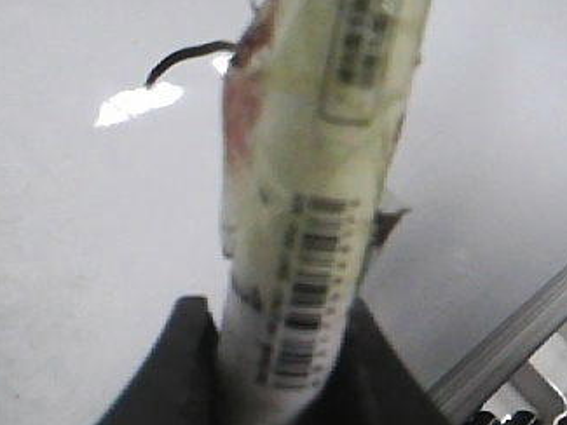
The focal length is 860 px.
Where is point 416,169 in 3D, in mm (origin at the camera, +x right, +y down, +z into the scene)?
(48, -16, 314)

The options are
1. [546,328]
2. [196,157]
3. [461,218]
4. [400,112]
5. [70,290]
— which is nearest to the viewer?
[400,112]

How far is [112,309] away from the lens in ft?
0.724

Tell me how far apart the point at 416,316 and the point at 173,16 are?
0.148 metres

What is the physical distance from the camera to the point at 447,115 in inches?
12.92

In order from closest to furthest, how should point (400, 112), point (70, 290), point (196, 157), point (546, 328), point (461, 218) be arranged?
point (400, 112) < point (70, 290) < point (196, 157) < point (461, 218) < point (546, 328)

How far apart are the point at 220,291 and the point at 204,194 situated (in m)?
0.028

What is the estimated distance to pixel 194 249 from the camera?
239mm

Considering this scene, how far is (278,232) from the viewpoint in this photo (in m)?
0.085

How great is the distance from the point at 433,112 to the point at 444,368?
9.7 cm

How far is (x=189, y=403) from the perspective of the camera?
87mm

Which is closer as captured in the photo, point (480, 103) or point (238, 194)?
point (238, 194)

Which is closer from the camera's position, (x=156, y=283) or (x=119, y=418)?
(x=119, y=418)

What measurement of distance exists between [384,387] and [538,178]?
12.18 inches

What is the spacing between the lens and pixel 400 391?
92 millimetres

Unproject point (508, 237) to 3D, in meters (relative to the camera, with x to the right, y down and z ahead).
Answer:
(0.094, 0.010, 0.365)

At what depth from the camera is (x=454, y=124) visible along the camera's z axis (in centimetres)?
33.1

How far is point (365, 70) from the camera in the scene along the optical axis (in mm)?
76

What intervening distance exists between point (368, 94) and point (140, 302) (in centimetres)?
15.9

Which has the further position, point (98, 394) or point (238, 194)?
point (98, 394)

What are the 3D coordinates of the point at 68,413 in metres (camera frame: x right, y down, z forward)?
(-0.052, 0.048, 0.214)

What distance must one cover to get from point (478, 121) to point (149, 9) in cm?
16.6

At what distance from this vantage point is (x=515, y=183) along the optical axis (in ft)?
1.206
